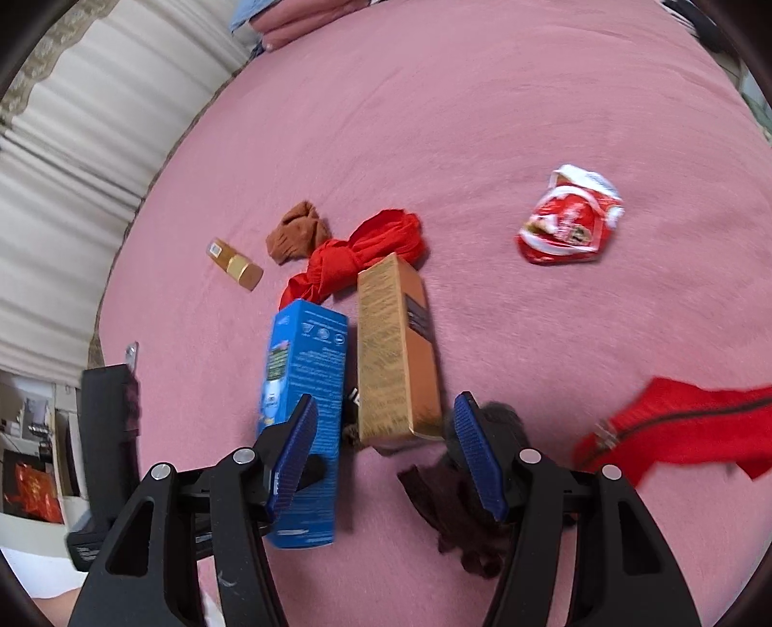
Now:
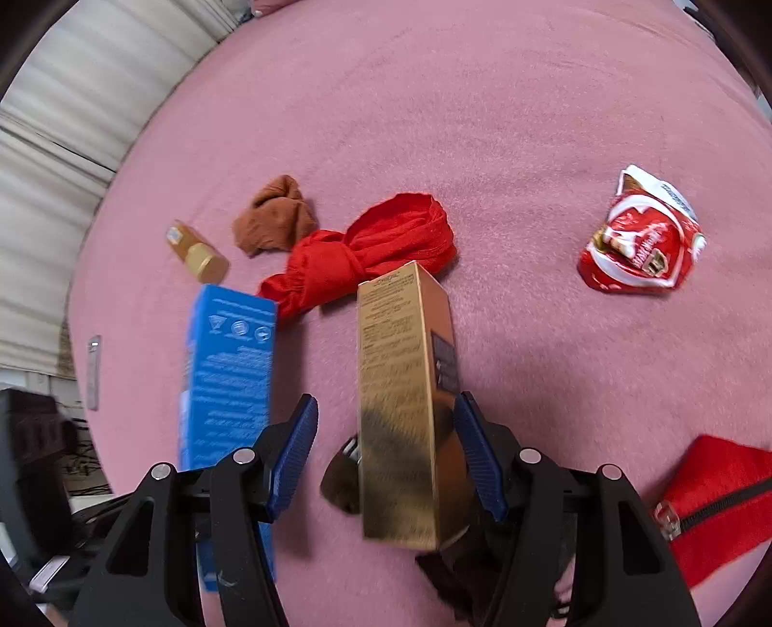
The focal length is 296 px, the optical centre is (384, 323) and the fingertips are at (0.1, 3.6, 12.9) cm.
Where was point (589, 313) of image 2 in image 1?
[528, 280]
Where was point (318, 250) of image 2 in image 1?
[330, 252]
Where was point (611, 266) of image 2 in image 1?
[539, 242]
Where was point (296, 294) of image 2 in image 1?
[315, 286]
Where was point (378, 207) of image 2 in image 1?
[369, 220]
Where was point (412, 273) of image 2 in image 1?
[391, 260]
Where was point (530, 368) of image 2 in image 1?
[484, 324]
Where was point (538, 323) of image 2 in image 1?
[487, 291]
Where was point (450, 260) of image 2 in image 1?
[422, 253]
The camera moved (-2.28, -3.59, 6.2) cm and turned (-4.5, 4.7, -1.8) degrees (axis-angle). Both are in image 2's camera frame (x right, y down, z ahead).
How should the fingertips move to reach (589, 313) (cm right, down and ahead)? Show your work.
Match in image 1: (528, 280)
Lens distortion: too large to triangulate
Estimated depth ≈ 12.9 cm
Right of the camera ≈ 10.8 cm
Down from the camera ≈ -0.6 cm
From the fingertips = (right, down, depth) - fingertips = (10.8, -0.6, 12.9) - (0.1, 3.6, 12.9) = (10.7, -4.2, 0.0) cm
Is that point where the fingertips would close? no
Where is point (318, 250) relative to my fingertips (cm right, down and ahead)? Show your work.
Match in image 1: (330, 252)
Lens distortion: small
Corrected for the turn = (330, 252) rotated by (4.5, -4.7, 1.8) degrees = (306, 223)
Disparity in y = 223 - 250 = -27 px
Pixels from centre = 223 - 323 = -100 px
Depth = (focal length × move down - pixels from centre × move ahead) / disparity = (296 × (-3.59) - (-100) × 6.2) / (-27) = (-1062.64 - (-620)) / (-27) = -442.64 / (-27) = 16.4 cm
Right of the camera ≈ -3.8 cm
Down from the camera ≈ -4.2 cm
From the fingertips = (right, down, depth) - fingertips = (-3.8, -4.2, 16.4) - (0.1, 3.6, 12.9) = (-3.9, -7.8, 3.5) cm
Is that point where the fingertips would close? no
